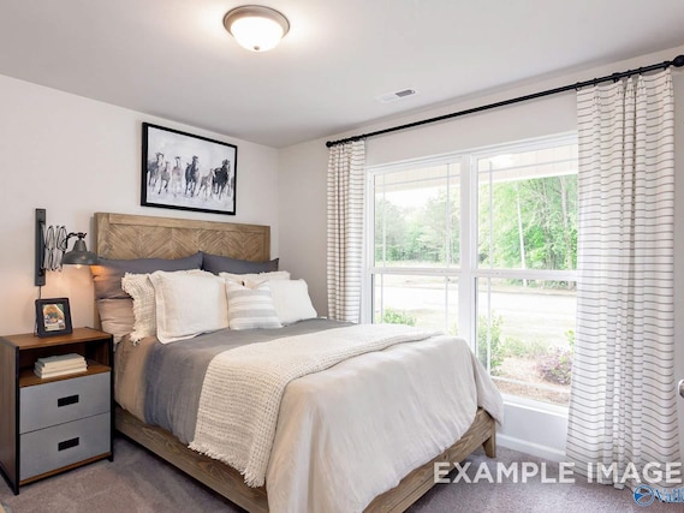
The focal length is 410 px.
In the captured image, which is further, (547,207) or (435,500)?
(547,207)

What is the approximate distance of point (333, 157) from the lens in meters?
3.79

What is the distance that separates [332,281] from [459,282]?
3.73ft

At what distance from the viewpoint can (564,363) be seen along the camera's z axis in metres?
2.81

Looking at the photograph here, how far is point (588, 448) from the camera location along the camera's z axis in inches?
96.3

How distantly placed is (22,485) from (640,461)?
3.38m

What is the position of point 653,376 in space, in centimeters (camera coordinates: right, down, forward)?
(167, 65, 228)

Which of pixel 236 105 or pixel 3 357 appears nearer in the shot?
pixel 3 357

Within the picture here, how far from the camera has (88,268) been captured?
9.60 feet

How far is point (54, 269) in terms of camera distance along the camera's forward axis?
8.97 ft

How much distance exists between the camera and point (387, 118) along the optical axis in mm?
3450

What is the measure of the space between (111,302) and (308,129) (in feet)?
7.09

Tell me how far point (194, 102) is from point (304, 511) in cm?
275

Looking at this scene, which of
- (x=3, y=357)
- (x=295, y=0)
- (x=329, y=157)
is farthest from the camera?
(x=329, y=157)

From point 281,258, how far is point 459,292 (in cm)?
194

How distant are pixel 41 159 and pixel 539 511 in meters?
3.62

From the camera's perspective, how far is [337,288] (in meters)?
3.70

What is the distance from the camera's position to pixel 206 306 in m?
2.69

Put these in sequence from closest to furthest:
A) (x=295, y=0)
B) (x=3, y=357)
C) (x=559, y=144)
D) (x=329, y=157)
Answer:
(x=295, y=0) < (x=3, y=357) < (x=559, y=144) < (x=329, y=157)

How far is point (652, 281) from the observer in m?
2.30

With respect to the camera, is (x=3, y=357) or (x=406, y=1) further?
(x=3, y=357)

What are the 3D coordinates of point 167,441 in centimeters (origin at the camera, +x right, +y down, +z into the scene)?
(-97, 103, 226)

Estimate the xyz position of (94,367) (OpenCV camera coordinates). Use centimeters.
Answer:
(-158, 70, 256)
